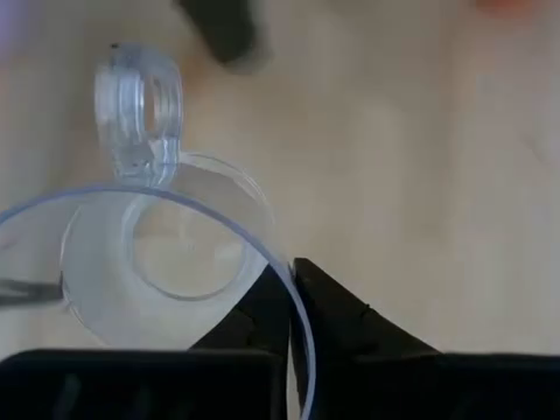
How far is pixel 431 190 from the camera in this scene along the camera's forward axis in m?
0.343

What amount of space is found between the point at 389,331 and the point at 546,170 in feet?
1.121

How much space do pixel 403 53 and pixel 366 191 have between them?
14.0cm

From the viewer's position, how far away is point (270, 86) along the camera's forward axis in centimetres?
38.3

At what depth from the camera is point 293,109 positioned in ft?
1.232

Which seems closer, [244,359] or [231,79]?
[244,359]

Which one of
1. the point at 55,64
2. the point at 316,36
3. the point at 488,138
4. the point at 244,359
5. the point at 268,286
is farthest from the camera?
the point at 55,64

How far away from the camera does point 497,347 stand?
12.35 inches

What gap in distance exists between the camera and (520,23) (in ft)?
1.176

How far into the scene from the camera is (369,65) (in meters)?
0.372

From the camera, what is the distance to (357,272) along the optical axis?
0.339 meters

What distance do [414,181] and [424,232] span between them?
0.153 feet

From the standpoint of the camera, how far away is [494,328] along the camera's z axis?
0.316 meters

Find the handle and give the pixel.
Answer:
[138,117]

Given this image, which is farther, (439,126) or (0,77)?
(0,77)

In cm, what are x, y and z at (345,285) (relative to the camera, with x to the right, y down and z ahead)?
(5.8, 6.7, 33.9)

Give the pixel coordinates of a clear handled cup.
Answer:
(118,305)

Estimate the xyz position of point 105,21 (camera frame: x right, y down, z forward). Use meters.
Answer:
(-0.205, -0.221, 0.430)

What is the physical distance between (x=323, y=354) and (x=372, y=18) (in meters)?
0.387
